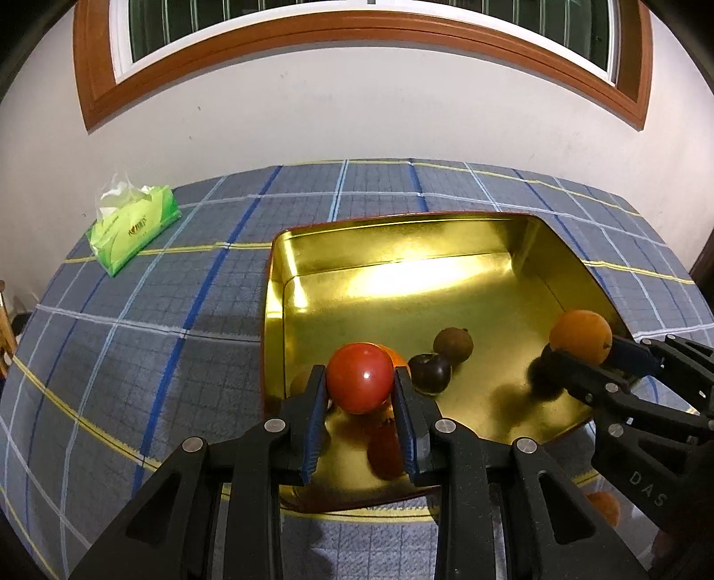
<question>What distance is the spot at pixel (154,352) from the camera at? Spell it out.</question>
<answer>Eighteen centimetres</answer>
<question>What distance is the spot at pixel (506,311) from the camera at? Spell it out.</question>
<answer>Twenty centimetres</answer>
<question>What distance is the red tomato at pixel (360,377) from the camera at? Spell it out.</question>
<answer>Ten centimetres</answer>
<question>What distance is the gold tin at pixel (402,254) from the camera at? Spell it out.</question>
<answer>Twenty-three centimetres</answer>
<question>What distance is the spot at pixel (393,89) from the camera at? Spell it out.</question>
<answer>Forty-one centimetres</answer>
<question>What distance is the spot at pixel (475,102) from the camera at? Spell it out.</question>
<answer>Forty-two centimetres</answer>
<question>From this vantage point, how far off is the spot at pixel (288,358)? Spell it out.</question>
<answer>Eighteen centimetres</answer>
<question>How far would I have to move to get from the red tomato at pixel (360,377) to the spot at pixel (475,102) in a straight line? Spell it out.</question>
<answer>Fifty-nine centimetres</answer>
